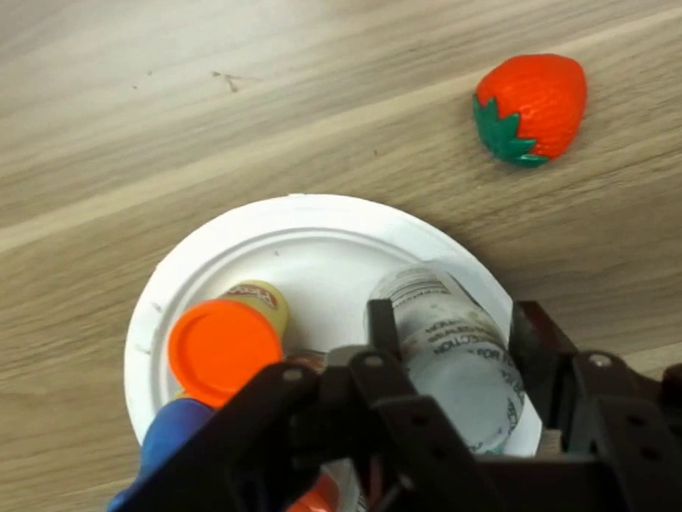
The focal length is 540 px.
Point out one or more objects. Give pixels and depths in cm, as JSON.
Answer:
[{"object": "white plate", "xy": [325, 213], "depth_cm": 25.5}, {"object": "orange toy", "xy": [536, 107], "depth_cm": 21.1}]

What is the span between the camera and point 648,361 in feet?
0.901

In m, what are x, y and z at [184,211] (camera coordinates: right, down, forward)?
(-0.081, -0.023, 0.285)

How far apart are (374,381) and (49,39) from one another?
9.92 inches

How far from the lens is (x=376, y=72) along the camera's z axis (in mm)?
255

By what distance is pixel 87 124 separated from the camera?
27.9cm

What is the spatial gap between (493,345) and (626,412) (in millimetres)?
58

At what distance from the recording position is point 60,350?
0.317 meters

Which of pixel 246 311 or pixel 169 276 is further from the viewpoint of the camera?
pixel 169 276

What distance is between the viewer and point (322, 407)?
116 millimetres

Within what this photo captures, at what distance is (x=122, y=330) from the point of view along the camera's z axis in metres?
0.309

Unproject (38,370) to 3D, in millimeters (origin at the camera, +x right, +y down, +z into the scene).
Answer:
(-177, 67, 323)

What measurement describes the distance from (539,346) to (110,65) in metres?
0.240

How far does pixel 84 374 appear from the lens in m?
0.320

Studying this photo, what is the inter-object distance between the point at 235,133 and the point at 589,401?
21.5 cm

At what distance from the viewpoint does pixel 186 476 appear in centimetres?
8.9

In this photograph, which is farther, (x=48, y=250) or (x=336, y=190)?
(x=48, y=250)

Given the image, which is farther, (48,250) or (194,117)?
(48,250)
